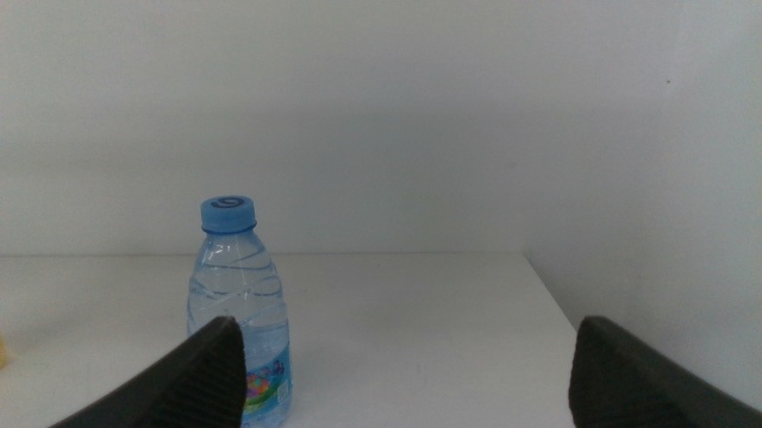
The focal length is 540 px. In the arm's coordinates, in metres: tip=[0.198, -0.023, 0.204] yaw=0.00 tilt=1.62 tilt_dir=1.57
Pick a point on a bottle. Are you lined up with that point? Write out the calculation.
Bottle: pixel (236, 289)
Where the gripper would land if lowered vertically: below the image
Offset right in the image ≈ -0.092 m
Offset up in the image ≈ 0.190 m
Image right, in the arm's axes = (cos(yaw), sin(yaw)) = (cos(0.00), sin(0.00)) = (1.000, 0.000)
Image up, in the arm's axes = (-sin(yaw), cos(yaw)) = (0.000, 1.000)
Move = offset right × image right + offset up × image up = -0.092 × (1.000, 0.000) + 0.190 × (0.000, 1.000) = (-0.092, 0.190) m
New position = tip + move = (0.198, -0.023) + (-0.092, 0.190) = (0.106, 0.167) m
Distance to move = √((-0.092)² + 0.190²) = 0.211 m
Lined up (within 0.02 m)? 0.211 ≥ 0.02, so no
